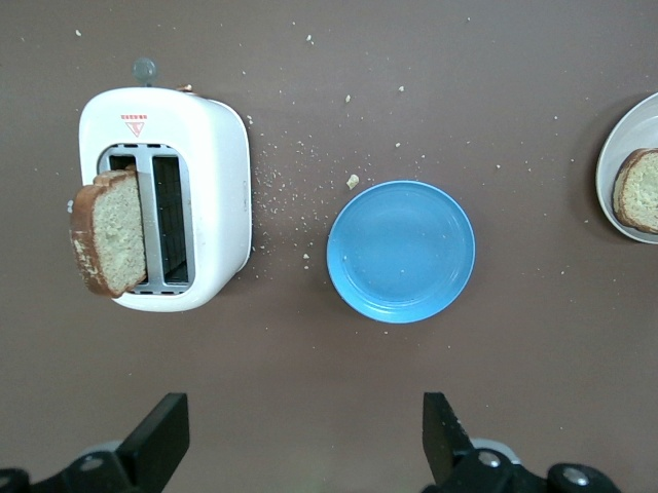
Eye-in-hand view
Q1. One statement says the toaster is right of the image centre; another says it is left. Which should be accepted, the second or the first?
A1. the second

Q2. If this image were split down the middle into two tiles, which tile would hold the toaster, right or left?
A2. left

